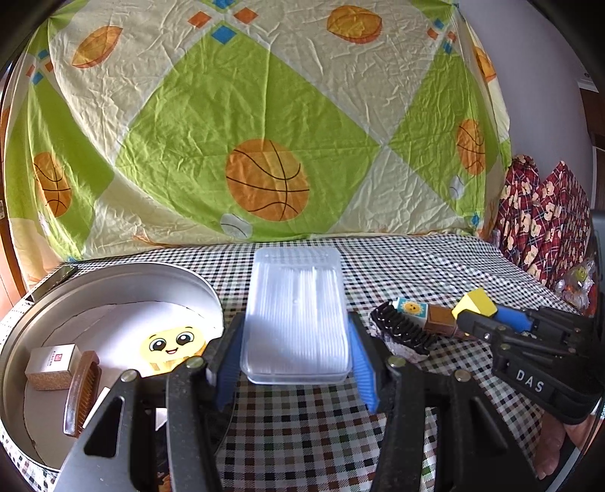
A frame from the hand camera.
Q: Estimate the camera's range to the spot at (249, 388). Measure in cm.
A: 17.4
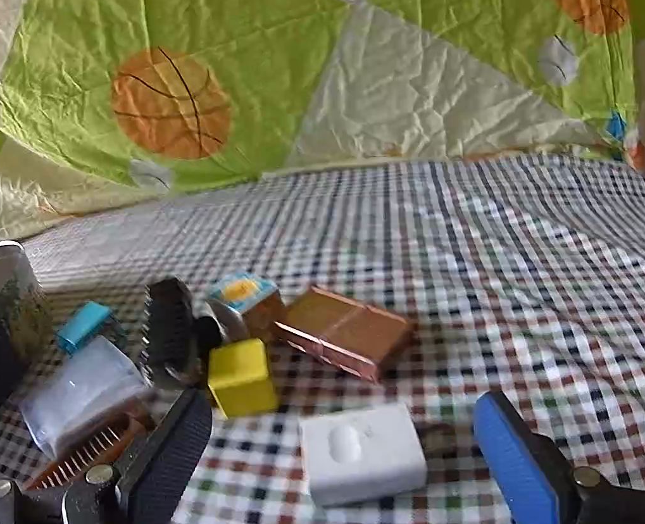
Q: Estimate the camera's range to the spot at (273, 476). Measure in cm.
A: 15.4
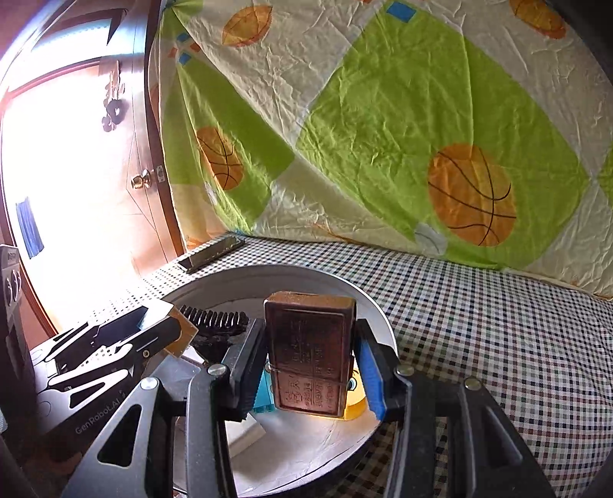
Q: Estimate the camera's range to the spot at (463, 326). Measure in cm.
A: 24.1
